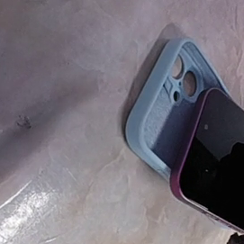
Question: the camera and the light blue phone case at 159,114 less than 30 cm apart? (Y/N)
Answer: Y.

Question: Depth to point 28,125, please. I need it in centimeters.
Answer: It's about 12.6 cm away.

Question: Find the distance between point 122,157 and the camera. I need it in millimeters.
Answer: That's 163 mm.

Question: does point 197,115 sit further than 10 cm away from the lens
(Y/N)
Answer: Y.

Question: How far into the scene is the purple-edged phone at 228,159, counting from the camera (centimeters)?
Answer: I'd say 18.8 cm.

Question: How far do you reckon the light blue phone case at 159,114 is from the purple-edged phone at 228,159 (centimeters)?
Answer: About 5.5 cm, straight-line.

